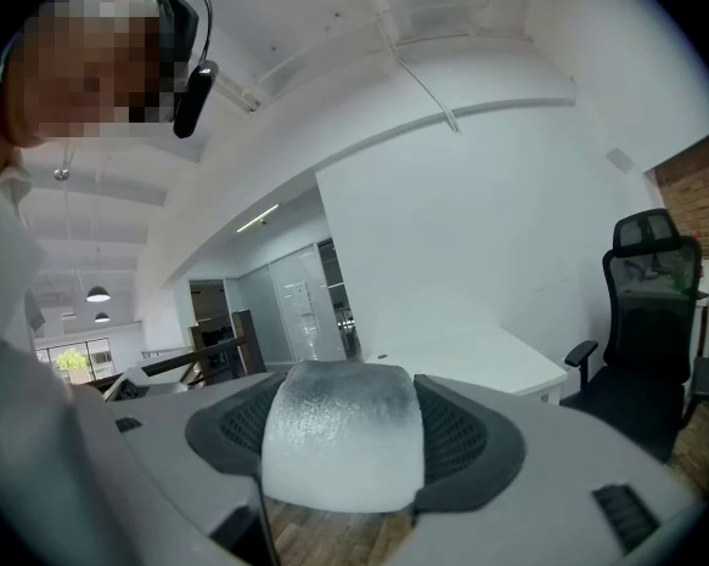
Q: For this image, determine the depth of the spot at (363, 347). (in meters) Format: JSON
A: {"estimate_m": 1.26}
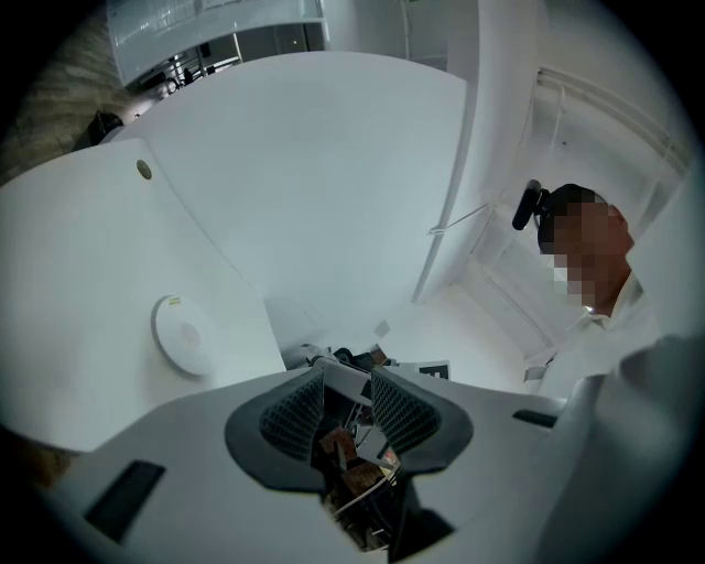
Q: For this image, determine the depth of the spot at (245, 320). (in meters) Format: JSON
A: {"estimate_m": 0.52}
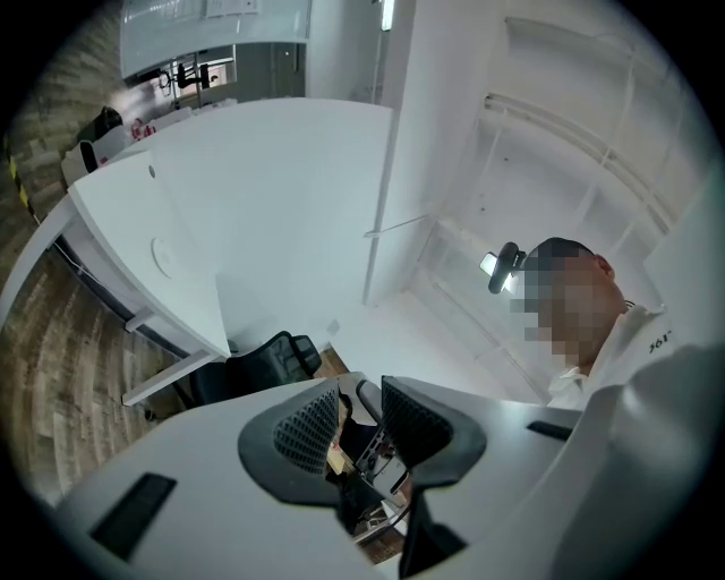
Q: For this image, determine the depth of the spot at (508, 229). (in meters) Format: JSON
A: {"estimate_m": 1.68}
